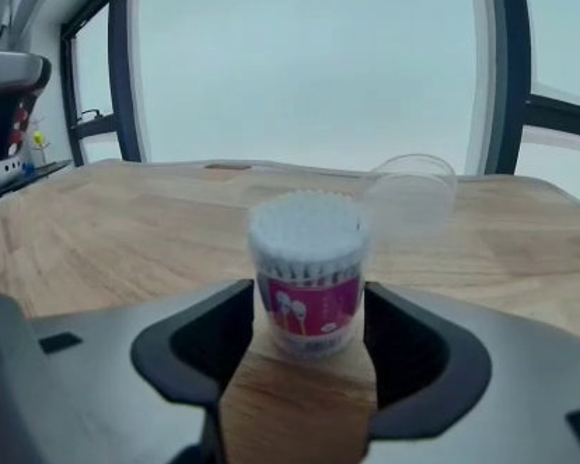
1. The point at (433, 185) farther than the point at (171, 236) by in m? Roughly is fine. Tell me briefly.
Estimated 0.06 metres.
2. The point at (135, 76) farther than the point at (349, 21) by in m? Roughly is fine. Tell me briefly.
Estimated 0.35 metres.
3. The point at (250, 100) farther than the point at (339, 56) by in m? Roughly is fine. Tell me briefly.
Estimated 0.18 metres.
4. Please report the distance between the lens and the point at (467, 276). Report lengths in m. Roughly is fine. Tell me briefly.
About 0.14 metres from the camera.
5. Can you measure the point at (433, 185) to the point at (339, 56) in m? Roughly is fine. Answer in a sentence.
It comes to 0.56 metres.
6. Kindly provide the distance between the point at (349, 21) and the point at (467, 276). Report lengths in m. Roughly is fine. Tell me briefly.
~0.77 metres
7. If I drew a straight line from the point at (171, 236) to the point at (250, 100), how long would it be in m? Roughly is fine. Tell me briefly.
Around 0.69 metres.
